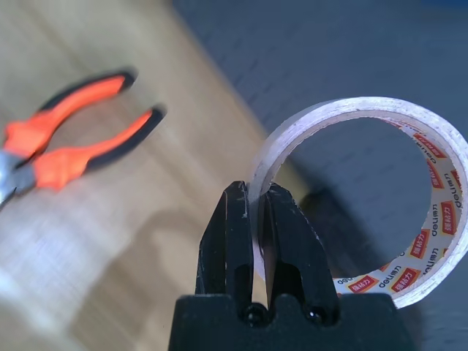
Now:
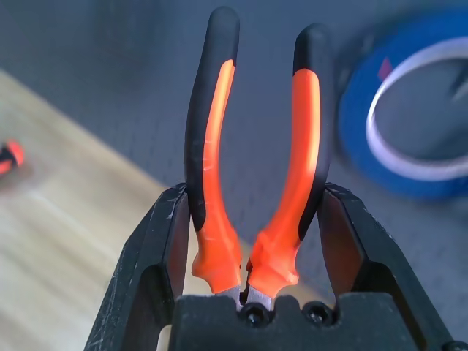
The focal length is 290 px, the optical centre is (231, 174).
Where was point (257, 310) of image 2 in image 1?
on the gripper
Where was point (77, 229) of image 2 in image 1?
out of view
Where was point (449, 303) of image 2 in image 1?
[396, 153]
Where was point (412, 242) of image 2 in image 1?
[393, 72]
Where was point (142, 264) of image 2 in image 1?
on the gripper
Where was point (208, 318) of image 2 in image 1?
on the gripper
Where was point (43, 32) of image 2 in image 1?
out of view
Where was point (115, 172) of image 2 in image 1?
out of view
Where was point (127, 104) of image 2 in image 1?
out of view
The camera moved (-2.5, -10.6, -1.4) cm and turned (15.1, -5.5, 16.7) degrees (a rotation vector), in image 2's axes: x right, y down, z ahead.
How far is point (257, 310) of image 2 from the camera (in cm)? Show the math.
Match in image 1: it moves with the camera, so can't triangulate
Depth by eye ≈ 6.3 cm
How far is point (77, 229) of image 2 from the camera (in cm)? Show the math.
Match in image 1: out of view, so can't triangulate
Depth by eye ≈ 27.1 cm
